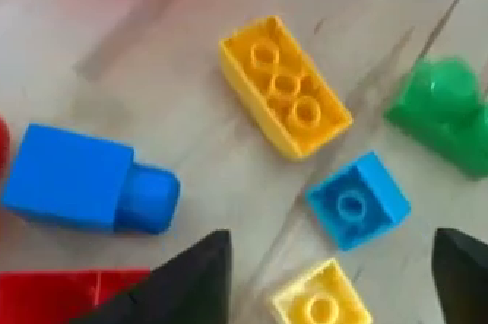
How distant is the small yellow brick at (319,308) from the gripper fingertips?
That's about 0.097 meters.
